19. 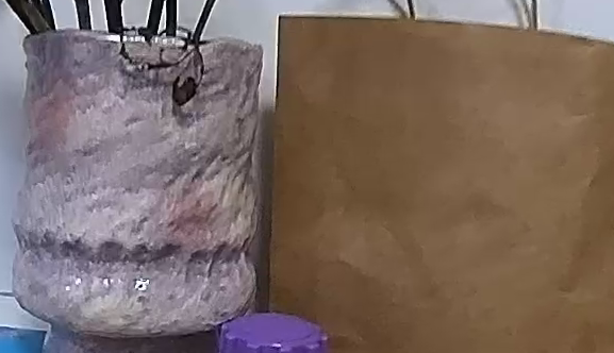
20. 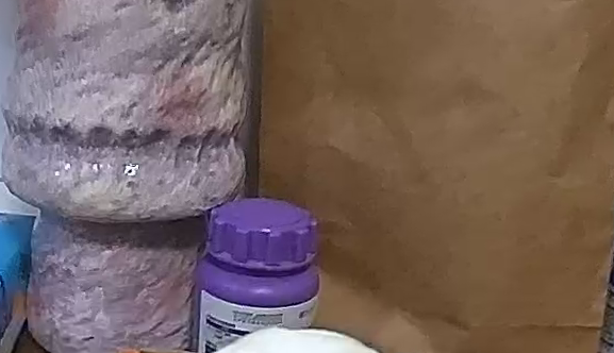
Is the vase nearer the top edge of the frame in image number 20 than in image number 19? yes
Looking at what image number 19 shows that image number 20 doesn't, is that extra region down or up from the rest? up
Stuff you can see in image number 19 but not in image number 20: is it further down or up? up
